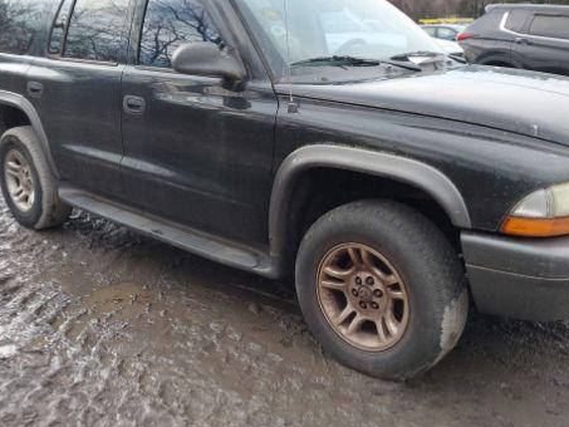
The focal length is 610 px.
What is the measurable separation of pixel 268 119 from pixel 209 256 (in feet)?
2.73

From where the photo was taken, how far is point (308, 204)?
118 inches

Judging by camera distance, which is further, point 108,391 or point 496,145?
point 108,391

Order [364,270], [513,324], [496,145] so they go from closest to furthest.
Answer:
1. [496,145]
2. [364,270]
3. [513,324]

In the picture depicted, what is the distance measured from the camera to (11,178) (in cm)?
487

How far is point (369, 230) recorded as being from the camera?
2.61m

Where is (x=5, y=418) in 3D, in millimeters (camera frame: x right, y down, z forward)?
(-1152, 849, 2614)

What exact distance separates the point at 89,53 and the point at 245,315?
1913 mm

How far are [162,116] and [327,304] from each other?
1381mm

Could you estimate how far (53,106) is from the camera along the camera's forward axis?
13.4 ft

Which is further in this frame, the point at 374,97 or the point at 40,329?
the point at 40,329

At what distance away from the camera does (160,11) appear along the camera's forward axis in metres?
3.45

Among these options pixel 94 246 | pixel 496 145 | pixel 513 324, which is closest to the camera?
pixel 496 145

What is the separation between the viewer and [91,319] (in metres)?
3.41

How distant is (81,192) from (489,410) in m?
2.94

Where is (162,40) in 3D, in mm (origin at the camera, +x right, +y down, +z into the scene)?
(-681, -969, 3414)

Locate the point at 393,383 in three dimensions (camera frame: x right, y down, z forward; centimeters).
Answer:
(50, 77, 278)

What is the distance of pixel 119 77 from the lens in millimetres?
3574

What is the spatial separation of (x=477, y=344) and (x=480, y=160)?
1.21 m

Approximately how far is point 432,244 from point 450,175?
319 mm

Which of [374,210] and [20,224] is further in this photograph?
[20,224]

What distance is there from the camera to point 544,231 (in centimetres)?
224

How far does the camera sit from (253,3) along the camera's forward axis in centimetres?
317
